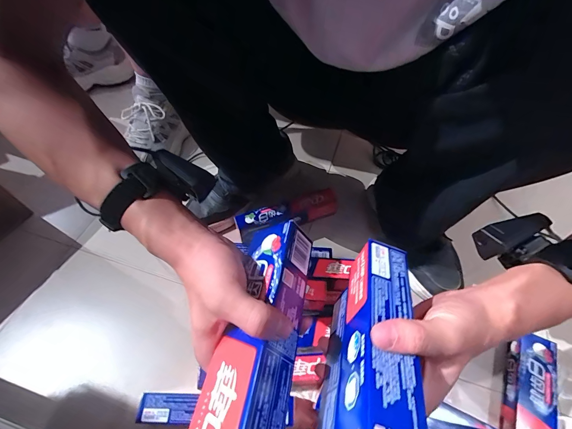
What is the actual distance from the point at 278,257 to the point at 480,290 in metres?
0.183

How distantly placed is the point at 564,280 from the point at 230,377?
28.0cm

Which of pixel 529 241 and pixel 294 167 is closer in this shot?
pixel 529 241

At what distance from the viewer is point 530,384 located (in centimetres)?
42.8

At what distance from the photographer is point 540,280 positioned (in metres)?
0.254

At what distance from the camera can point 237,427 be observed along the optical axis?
0.183m

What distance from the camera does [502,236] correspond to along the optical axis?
0.940 ft

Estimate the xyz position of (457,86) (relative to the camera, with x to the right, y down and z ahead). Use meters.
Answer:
(0.132, -0.098, 0.227)

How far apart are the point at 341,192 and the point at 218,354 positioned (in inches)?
19.14

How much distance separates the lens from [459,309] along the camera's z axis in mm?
234

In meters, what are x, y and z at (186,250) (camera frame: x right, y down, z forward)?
(-0.086, 0.032, 0.256)

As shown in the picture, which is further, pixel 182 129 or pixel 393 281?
pixel 182 129

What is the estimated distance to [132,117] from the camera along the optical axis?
0.671m

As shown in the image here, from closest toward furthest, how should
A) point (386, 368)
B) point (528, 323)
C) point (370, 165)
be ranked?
point (386, 368) < point (528, 323) < point (370, 165)

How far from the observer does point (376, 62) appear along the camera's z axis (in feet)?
0.888

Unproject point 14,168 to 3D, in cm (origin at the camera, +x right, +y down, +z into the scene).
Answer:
(-60.8, -10.2, 66.4)

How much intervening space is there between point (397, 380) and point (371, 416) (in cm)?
3.1

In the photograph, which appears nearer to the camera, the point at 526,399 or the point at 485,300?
the point at 485,300

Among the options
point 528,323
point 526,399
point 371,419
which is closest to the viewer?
point 371,419

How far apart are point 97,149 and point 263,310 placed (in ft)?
0.678

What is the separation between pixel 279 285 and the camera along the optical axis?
250 mm

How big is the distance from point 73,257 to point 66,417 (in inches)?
10.64

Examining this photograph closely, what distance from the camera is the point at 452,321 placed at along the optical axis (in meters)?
0.221
